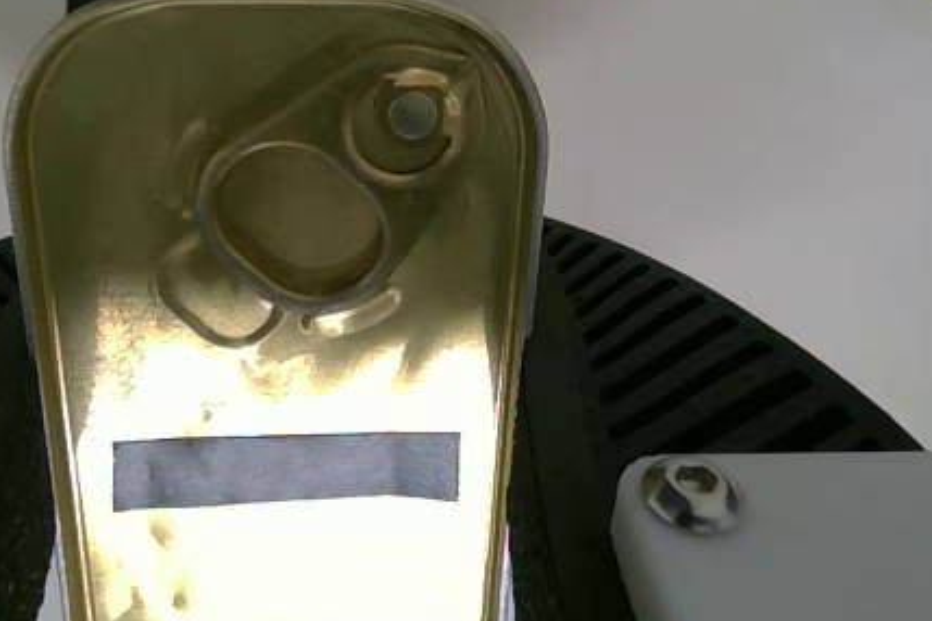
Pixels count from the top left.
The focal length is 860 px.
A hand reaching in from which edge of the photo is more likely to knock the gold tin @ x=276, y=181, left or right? left
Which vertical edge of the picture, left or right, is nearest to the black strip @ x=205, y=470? left
